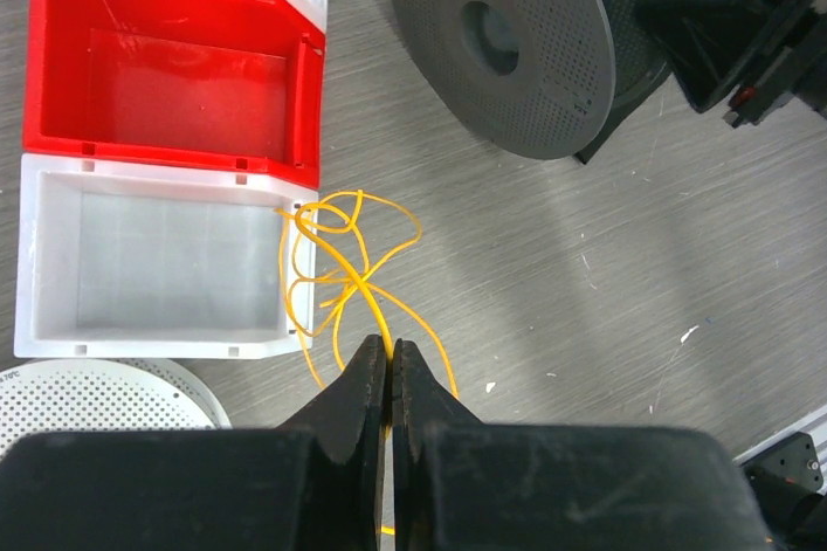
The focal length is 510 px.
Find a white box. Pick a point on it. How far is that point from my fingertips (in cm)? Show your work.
Where the fingertips would meet: at (386, 344), depth ≈ 14.9 cm
White box: at (149, 263), depth ≈ 38.1 cm
Forward = object depth − fingertip depth = 38.1 − 14.9 = 23.2 cm
Right of the fingertips ≈ -18.4 cm
Down from the fingertips ≈ -3.3 cm
Distance = √(forward² + right² + down²) = √(23.2² + (-18.4)² + (-3.3)²) = 29.8 cm
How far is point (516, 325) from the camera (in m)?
0.471
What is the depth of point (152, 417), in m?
0.324
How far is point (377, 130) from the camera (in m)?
0.431
